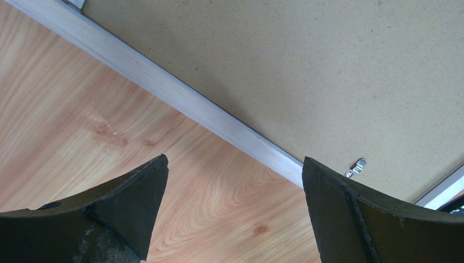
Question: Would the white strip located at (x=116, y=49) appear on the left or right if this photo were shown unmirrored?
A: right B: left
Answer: B

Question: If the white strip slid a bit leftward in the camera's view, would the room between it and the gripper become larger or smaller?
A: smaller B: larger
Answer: B

